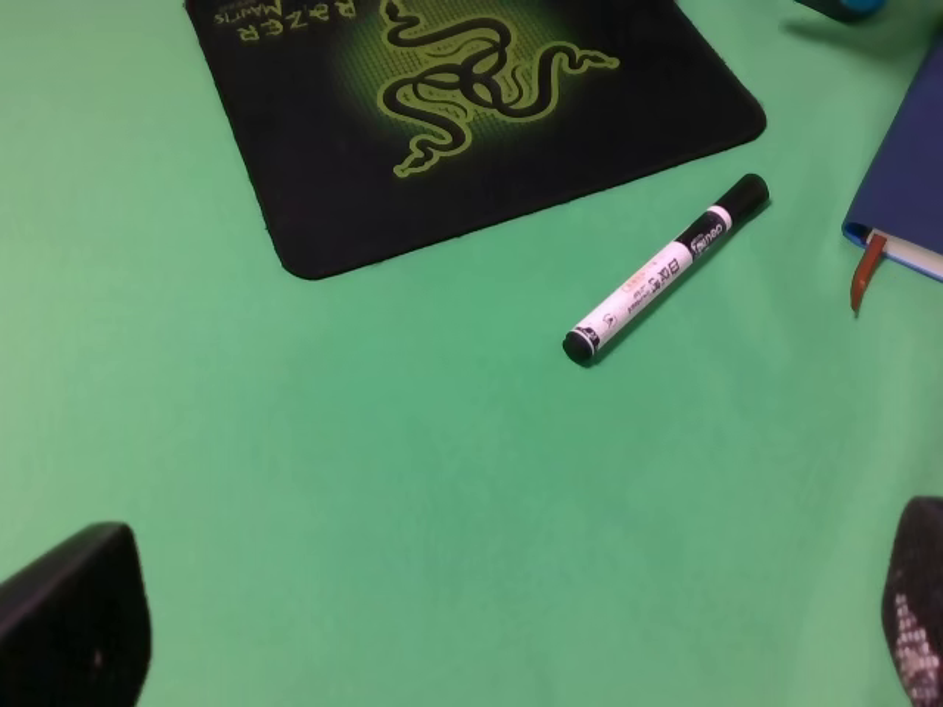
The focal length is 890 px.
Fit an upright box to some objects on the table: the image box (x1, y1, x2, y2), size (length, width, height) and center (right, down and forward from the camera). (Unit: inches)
- black and white marker: [563, 174, 769, 364]; [5.8, 0.7, 0.6]; [3.8, -1.6, 17.2] in

